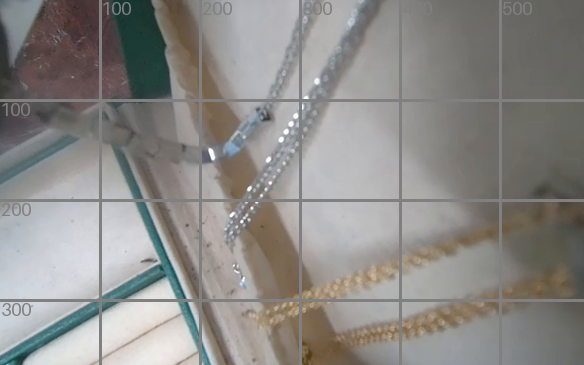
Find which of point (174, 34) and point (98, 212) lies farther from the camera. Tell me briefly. Looks like point (98, 212).
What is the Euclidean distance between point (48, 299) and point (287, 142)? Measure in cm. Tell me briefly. Roughly 13.5 centimetres.
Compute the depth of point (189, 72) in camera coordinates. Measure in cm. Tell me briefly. Approximately 11.2 centimetres.
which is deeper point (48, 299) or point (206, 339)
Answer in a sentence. Point (48, 299) sits farther back.
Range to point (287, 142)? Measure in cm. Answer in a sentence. It's 8.1 centimetres away.
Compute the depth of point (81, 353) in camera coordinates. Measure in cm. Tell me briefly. 14.0 centimetres or so.
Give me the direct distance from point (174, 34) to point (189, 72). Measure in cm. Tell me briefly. Around 1.2 centimetres, point to point.
